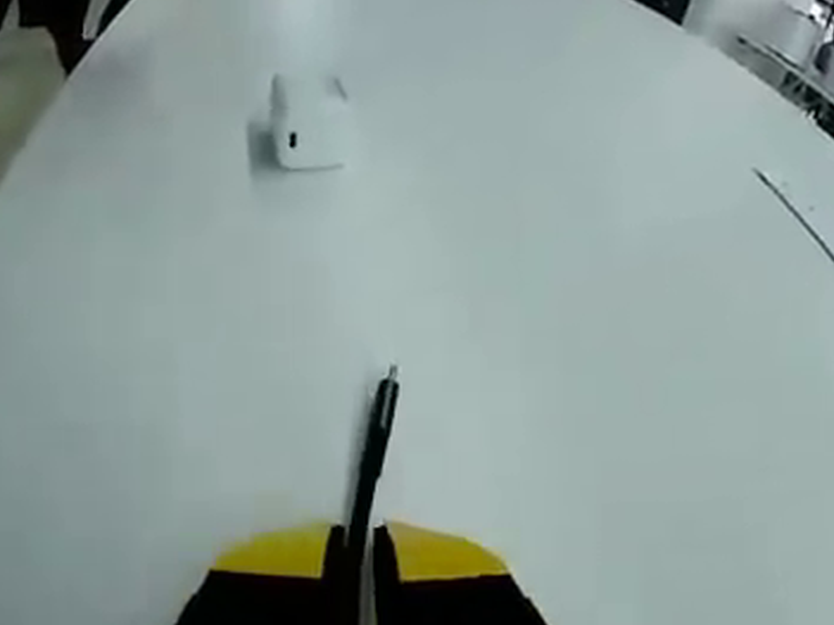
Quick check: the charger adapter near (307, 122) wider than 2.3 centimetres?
yes
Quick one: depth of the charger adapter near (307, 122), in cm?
approx. 21.8 centimetres
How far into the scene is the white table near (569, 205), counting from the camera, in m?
approx. 0.245 metres
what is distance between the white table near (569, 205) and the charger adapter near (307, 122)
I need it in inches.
approx. 5.5 inches
